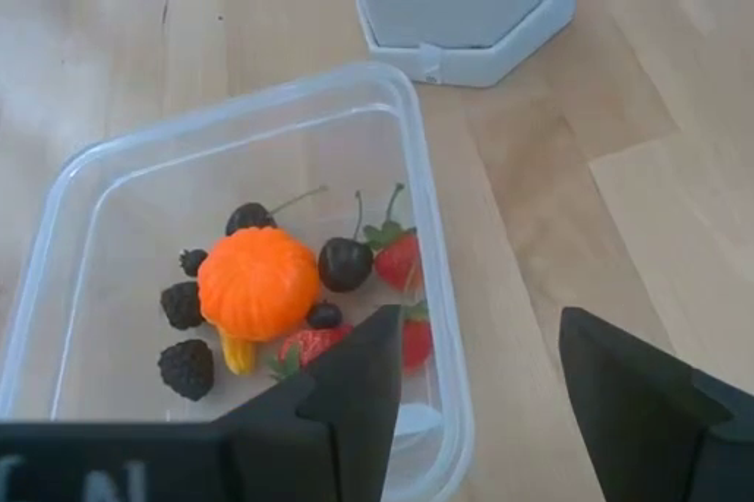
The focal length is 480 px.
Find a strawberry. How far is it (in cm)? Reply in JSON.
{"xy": [417, 335], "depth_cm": 19.4}
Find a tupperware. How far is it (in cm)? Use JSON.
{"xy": [148, 190], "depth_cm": 21.7}
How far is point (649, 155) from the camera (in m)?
0.224
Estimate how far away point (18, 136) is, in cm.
34.0
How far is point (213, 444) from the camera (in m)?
0.036
